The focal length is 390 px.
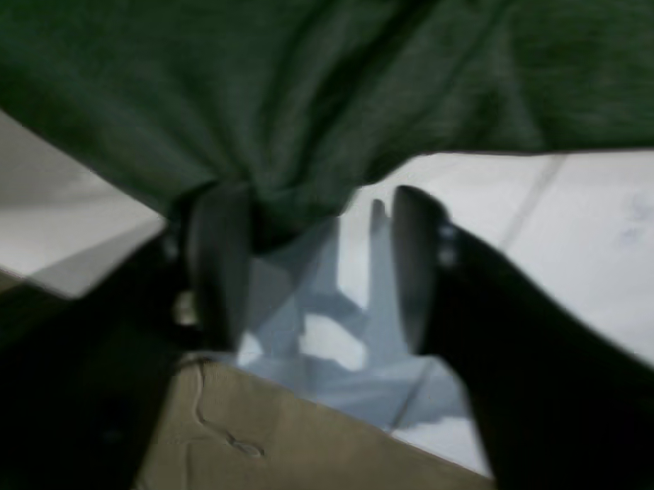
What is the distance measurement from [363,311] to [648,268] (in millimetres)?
105

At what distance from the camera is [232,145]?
5.18 inches

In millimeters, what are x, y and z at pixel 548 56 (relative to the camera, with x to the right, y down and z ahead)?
(72, -62, 129)

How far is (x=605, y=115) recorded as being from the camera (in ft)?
0.427

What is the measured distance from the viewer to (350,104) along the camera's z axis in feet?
0.409

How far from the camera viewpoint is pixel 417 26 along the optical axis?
12.0 cm

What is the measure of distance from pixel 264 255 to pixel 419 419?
0.316 feet

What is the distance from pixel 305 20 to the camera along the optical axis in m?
0.124

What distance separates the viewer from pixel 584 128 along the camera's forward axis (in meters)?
0.132

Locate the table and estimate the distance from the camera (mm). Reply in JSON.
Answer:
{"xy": [643, 260], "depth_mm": 143}

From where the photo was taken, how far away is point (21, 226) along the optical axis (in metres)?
0.157

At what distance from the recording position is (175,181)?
0.135 metres

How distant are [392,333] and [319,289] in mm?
34

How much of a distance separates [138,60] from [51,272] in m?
0.097

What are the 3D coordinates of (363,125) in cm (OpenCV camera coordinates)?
(1.2, -3.8, 12.6)

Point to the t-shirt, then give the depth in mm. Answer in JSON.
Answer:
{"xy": [288, 76], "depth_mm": 125}
